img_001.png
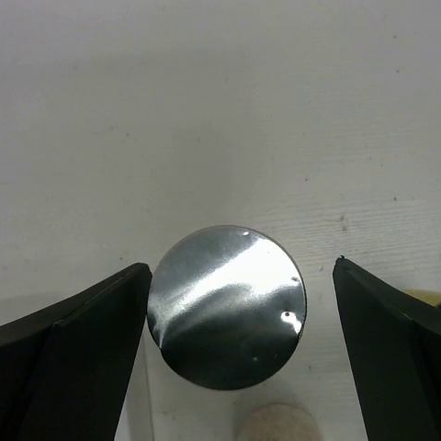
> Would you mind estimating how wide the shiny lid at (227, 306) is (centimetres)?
5.5 centimetres.
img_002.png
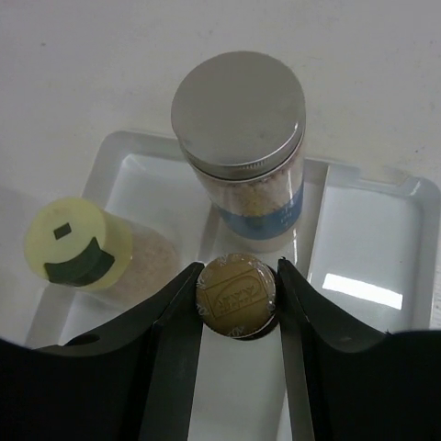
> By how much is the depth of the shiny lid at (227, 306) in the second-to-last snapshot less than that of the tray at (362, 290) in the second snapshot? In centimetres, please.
14.4 centimetres.
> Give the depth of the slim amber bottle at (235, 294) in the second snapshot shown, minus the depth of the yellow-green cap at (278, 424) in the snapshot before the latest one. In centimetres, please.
-13.5 centimetres.
